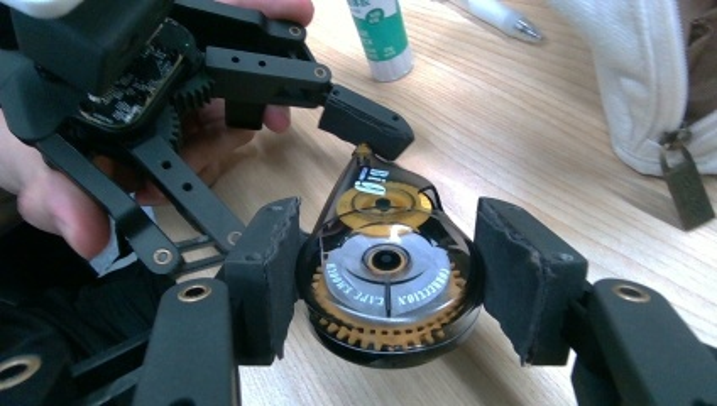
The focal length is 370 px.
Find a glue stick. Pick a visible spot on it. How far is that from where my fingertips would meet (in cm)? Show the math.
Where the fingertips would meet: at (386, 231), depth ≈ 11.2 cm
Glue stick: at (379, 29), depth ≈ 18.7 cm
Forward = object depth - fingertip depth = 18.7 - 11.2 = 7.5 cm
Right of the fingertips ≈ 0.3 cm
Down from the fingertips ≈ -9.7 cm
Straight-line distance = √(forward² + right² + down²) = √(7.5² + 0.3² + (-9.7)²) = 12.3 cm
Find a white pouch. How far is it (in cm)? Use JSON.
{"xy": [650, 38], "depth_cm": 8.9}
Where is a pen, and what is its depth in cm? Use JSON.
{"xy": [511, 16], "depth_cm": 19.4}
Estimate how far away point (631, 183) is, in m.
0.133
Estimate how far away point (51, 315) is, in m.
0.282
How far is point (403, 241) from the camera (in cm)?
9.1
